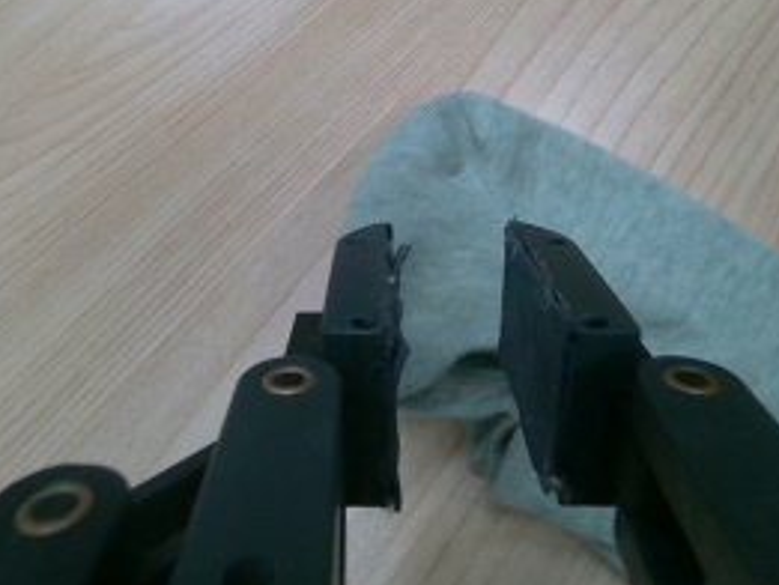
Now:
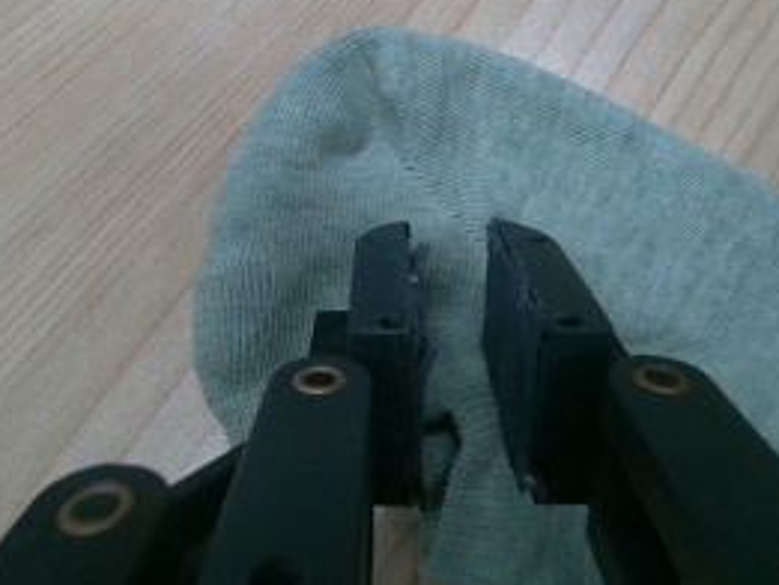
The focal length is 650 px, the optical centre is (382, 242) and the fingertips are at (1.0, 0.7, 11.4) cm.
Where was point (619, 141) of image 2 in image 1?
[643, 190]
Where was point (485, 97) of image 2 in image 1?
[545, 153]
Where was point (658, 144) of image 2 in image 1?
[671, 194]
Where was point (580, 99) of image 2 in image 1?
[614, 161]
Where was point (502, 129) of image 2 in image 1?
[556, 178]
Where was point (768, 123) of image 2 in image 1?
[736, 184]
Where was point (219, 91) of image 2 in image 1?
[310, 144]
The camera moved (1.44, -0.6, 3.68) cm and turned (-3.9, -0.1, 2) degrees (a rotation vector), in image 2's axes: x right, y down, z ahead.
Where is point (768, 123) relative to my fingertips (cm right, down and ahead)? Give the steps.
Match in image 1: (736, 184)
Lens distortion: small
With the camera's turn undone = (736, 184) rotated by (3.9, 0.1, -2) degrees = (738, 126)
Parallax in x = 738 − 768 = -30 px
Pixels from centre = 738 − 382 = 356 px
Depth = (focal length × move right − pixels from centre × move ahead) / parallax = (650 × 1.44 − 356 × 3.68) / (-30) = (936 − 1310.08) / (-30) = -374.08 / (-30) = 12.5 cm
Right of the camera = (x − centre x) × depth / focal length = (768 − 382) × 12.5 / 650 = 7.4 cm
Down from the camera = (y − centre y) × depth / focal length = (123 − 242) × 12.5 / 650 = -2.3 cm
Offset = (right, down, depth) − fingertips = (7.4, -2.3, 12.5) − (1.0, 0.7, 11.4) = (6.4, -3.0, 1.1) cm
Between the fingers? no
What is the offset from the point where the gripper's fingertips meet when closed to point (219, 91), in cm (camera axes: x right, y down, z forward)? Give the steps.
Match in image 1: (310, 144)
Lens distortion: small
With the camera's turn undone = (310, 144) rotated by (3.9, 0.1, -2) degrees = (306, 101)
Parallax in x = 306 − 219 = 87 px
Pixels from centre = 306 − 382 = -76 px
Depth = (focal length × move right − pixels from centre × move ahead) / parallax = (650 × 1.44 − (-76) × 3.68) / 87 = (936 − (-279.68)) / 87 = 1215.68 / 87 = 14.0 cm
Right of the camera = (x − centre x) × depth / focal length = (219 − 382) × 14.0 / 650 = -3.5 cm
Down from the camera = (y − centre y) × depth / focal length = (91 − 242) × 14.0 / 650 = -3.3 cm
Offset = (right, down, depth) − fingertips = (-3.5, -3.3, 14.0) − (1.0, 0.7, 11.4) = (-4.5, -4.0, 2.6) cm
Between the fingers? no
